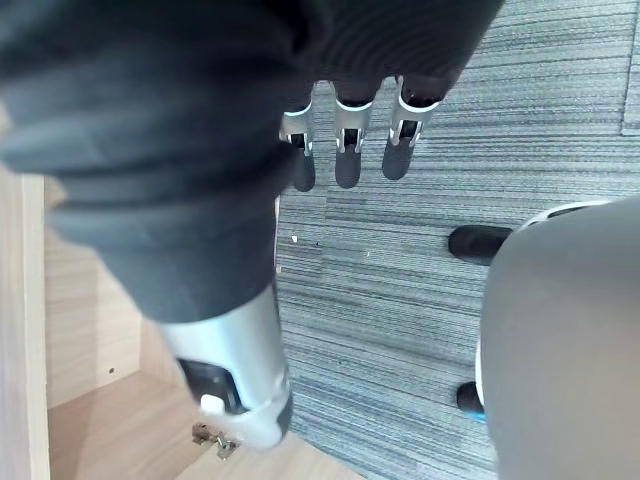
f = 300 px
Compare the depth of point [581, 253] and the carpet at [521, 150]. Which is farther? Answer in a sentence.
In terms of distance to the camera, between point [581, 253] and the carpet at [521, 150] the larger belongs to the carpet at [521, 150].

I need the actual distance from point [599, 126] to the carpet at [521, 150], not the on-screen one. Answer in a sentence.
The vector from point [599, 126] to the carpet at [521, 150] has a length of 4.2 inches.

Depth order question: does point [127, 382] come after point [543, 98] going away from the camera? True or false?
true

How far is point [379, 408] from point [127, 382]? Answer in a sentence.
The actual distance between point [379, 408] and point [127, 382] is close to 24.1 inches.

Which one's further back, point [379, 408] or point [599, 126]? Answer in a sentence.
Measured from the camera, the farther of point [379, 408] and point [599, 126] is point [379, 408].

